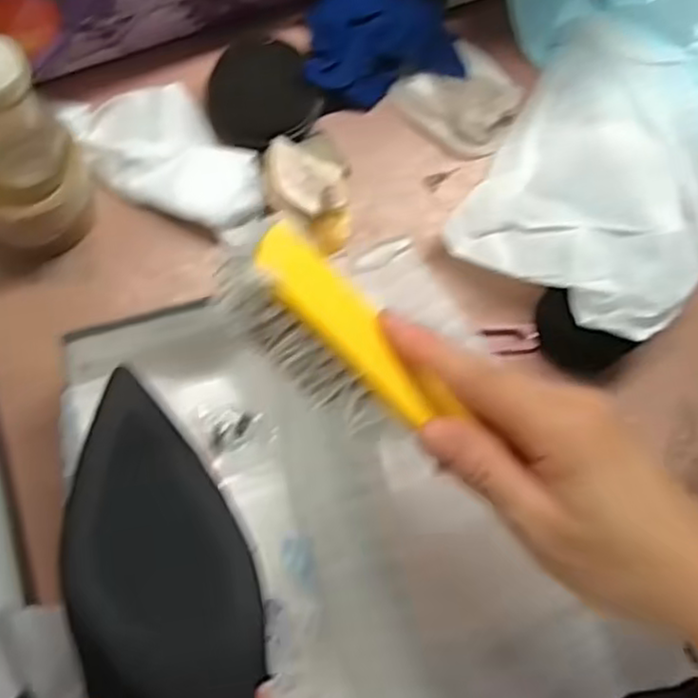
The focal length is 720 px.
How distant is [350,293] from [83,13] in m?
0.346

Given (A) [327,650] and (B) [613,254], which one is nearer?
(A) [327,650]

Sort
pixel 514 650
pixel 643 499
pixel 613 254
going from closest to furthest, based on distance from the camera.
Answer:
1. pixel 643 499
2. pixel 514 650
3. pixel 613 254

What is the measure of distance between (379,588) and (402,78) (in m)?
0.391

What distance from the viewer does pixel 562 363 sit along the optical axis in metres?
0.560

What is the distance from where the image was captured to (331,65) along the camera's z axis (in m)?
0.552

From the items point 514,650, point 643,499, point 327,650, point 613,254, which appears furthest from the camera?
point 613,254

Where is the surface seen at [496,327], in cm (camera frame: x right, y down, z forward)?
(10.2, -2.1, 57.1)

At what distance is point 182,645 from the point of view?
0.284 meters

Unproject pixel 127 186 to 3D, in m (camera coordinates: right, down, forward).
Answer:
(-0.174, -0.127, 0.532)

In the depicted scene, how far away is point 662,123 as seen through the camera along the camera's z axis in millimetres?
605

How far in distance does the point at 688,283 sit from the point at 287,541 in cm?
31.6

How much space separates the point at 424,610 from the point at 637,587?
0.146m

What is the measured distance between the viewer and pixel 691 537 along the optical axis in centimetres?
30.5

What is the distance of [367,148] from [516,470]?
1.203 ft

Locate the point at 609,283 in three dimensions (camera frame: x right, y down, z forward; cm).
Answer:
(16.9, -5.0, 53.1)

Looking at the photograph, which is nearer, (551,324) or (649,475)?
(649,475)

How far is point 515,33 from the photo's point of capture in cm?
60.9

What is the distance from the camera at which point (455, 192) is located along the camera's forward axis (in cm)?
59.0

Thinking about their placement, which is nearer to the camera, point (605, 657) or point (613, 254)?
point (605, 657)

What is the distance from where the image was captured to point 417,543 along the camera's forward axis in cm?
41.7

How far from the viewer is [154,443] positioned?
12.10 inches

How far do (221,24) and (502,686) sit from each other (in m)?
0.505
